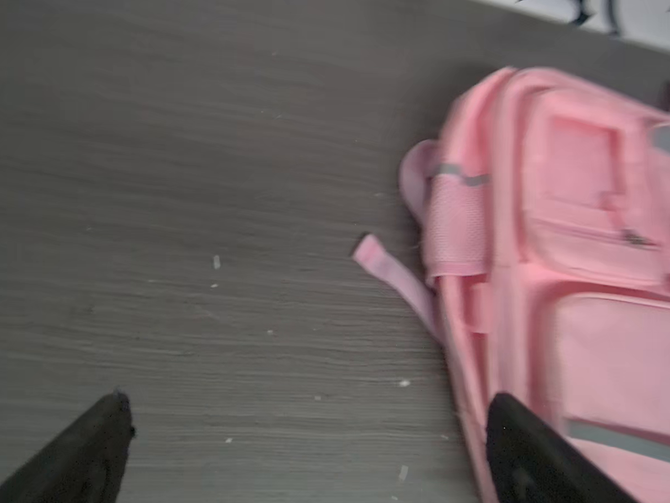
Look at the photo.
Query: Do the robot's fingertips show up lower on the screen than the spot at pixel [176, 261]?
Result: yes
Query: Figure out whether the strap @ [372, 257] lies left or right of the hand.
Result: right
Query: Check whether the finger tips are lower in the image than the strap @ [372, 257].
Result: yes
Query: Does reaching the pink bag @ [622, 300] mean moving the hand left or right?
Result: right
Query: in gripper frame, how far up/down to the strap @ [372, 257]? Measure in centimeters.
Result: 9.7 centimeters down
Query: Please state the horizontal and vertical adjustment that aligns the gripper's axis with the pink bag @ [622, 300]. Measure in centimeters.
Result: 24.2 centimeters to the right, 9.4 centimeters down
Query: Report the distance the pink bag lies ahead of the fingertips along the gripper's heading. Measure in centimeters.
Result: about 15.4 centimeters
